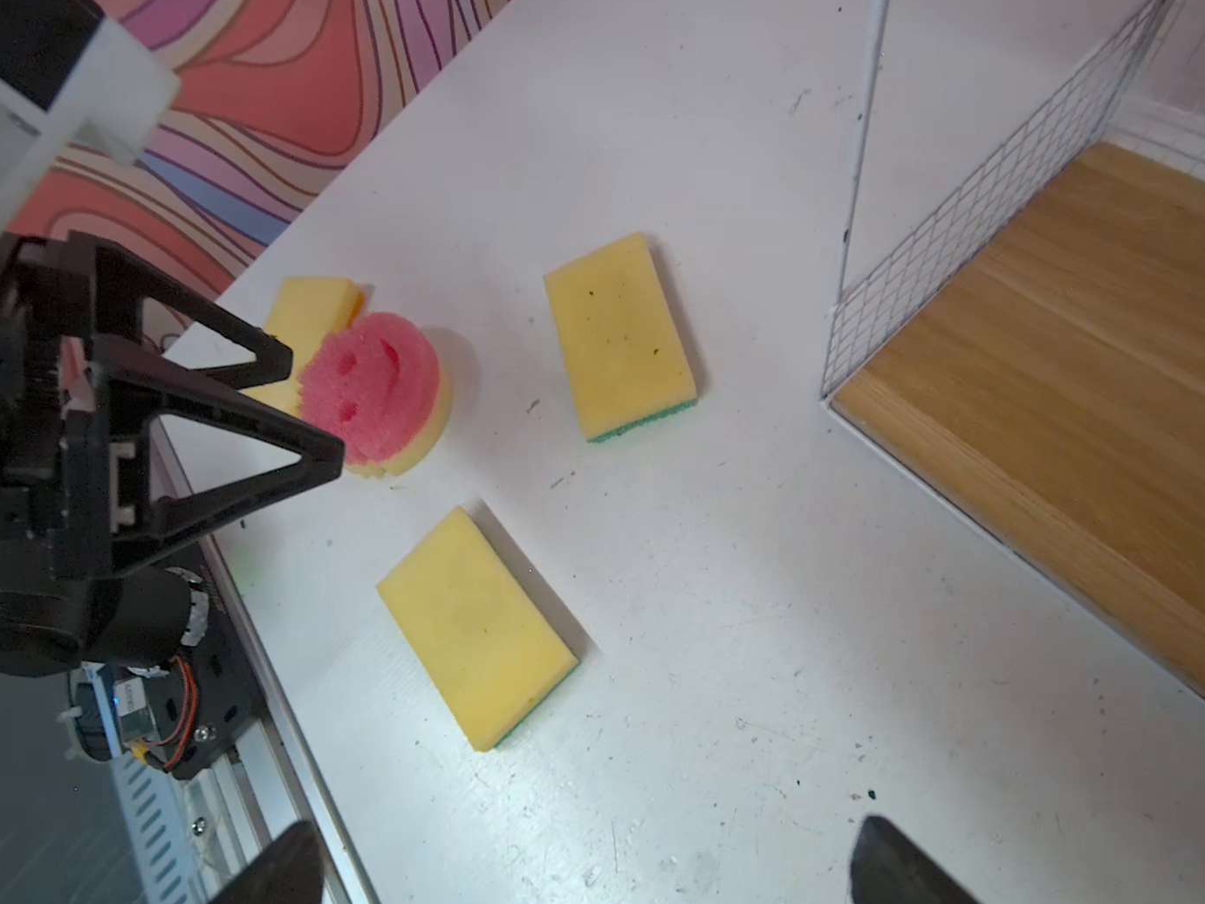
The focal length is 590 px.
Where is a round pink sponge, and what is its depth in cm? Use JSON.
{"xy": [376, 381], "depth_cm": 38.7}
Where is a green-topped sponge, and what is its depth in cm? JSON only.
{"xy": [620, 341], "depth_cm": 35.6}
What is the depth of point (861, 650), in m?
0.280
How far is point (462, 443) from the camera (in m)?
0.395
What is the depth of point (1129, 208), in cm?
29.3
